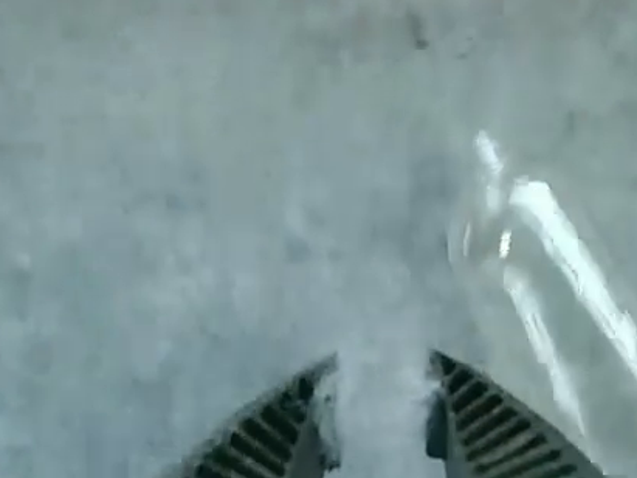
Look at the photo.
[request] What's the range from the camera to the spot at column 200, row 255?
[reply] 8.9 inches
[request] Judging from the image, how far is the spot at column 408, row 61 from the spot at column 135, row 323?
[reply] 5.1 inches
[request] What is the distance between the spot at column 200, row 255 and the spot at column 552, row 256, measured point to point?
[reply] 4.3 inches
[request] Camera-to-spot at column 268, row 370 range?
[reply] 7.9 inches
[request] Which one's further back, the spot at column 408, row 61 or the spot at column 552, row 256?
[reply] the spot at column 408, row 61
